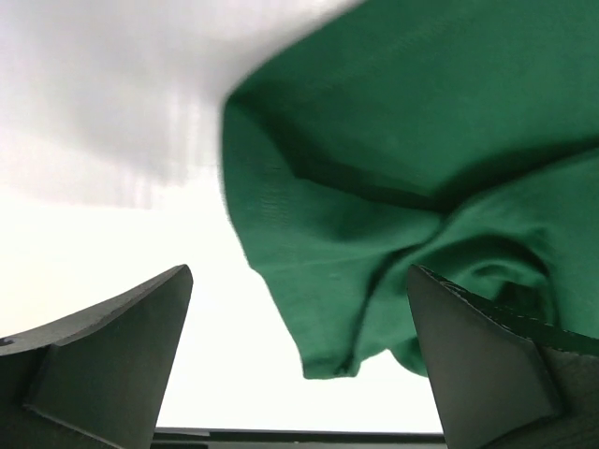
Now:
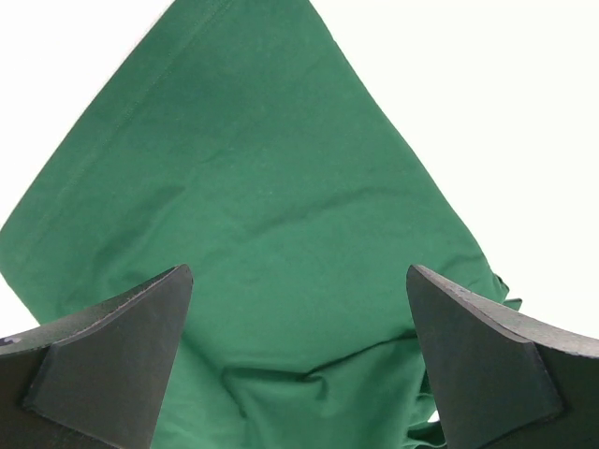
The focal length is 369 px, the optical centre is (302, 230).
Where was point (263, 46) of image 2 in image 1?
out of view
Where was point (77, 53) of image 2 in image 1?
out of view
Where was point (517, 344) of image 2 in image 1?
on the gripper
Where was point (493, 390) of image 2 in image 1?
on the gripper
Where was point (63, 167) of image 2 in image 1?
out of view
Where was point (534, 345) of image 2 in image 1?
on the gripper
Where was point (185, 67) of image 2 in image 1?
out of view
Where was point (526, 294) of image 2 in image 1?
out of view
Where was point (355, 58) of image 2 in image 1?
out of view
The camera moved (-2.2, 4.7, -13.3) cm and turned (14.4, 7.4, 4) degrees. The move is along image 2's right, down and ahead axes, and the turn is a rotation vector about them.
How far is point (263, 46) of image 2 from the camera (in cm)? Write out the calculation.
Match in image 1: out of view, so can't triangulate
Depth ≈ 23.2 cm
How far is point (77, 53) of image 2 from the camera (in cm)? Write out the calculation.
Match in image 1: out of view, so can't triangulate
Depth ≈ 21.4 cm
